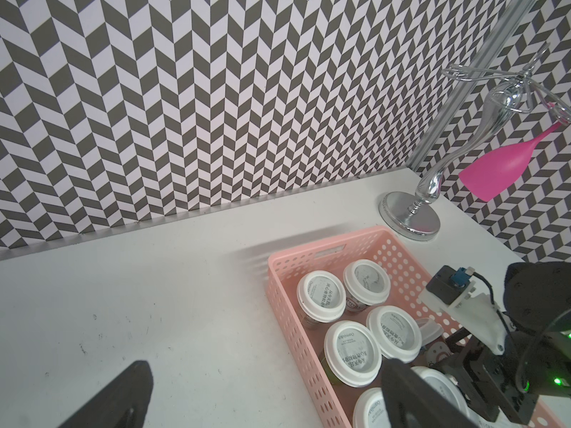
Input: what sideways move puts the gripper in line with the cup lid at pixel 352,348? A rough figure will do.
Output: Approximately 13 centimeters right.
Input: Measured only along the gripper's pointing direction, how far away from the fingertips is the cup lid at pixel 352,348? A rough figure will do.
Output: Looks like 15 centimeters.
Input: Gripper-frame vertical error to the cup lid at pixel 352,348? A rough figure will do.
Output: Move the gripper 18 centimeters down.
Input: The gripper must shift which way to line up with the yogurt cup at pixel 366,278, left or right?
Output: For the yogurt cup at pixel 366,278, it's right.
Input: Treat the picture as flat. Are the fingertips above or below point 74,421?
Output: In the picture, the fingertips are above point 74,421.
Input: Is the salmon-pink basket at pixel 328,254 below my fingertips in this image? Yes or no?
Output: No.
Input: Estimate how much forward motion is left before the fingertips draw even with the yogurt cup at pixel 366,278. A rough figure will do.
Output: Approx. 24 centimeters.
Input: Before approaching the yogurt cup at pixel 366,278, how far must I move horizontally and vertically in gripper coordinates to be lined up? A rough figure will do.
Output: You'd move 18 centimeters right and 15 centimeters down.
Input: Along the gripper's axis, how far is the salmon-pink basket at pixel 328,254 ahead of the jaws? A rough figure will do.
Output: I'd say 31 centimeters.
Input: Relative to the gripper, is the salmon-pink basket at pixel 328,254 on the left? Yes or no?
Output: No.
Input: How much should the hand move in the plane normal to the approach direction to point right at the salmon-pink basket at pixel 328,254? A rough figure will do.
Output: You'd move 13 centimeters right and 15 centimeters down.
